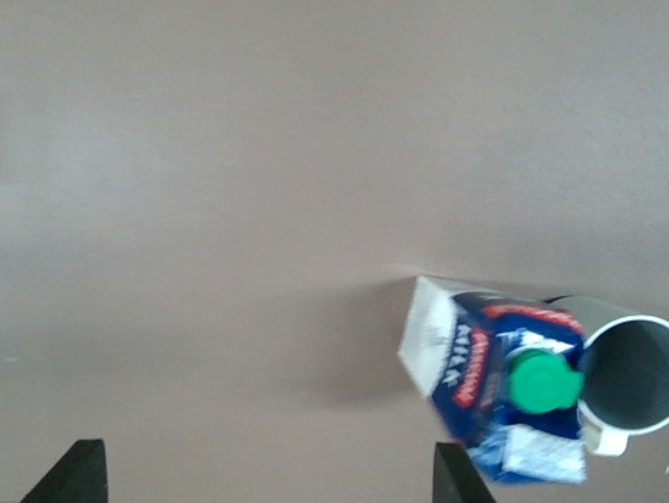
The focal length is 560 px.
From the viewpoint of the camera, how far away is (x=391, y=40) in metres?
0.454

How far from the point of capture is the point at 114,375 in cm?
47.8

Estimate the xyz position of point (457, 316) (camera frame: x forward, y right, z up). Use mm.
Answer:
(355, 77, -41)

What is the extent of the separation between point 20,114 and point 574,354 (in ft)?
1.492

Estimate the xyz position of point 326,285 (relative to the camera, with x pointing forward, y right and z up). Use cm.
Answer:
(47.2, -0.7, -2.9)

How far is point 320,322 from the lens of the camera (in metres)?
0.475

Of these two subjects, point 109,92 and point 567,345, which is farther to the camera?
point 109,92

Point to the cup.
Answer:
(636, 374)

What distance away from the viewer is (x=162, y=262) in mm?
469

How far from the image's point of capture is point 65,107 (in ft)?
1.497

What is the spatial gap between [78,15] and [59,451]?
14.94 inches

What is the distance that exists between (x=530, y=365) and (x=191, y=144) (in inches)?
12.51

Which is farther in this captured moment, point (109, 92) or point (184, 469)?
point (184, 469)

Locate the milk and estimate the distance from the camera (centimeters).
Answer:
(496,374), 29.6 centimeters

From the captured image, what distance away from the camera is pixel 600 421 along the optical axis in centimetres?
38.8

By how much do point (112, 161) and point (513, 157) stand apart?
33.3cm

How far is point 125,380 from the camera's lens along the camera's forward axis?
47.8cm

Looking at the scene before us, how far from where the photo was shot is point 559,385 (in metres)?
0.278

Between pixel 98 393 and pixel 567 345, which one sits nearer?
pixel 567 345
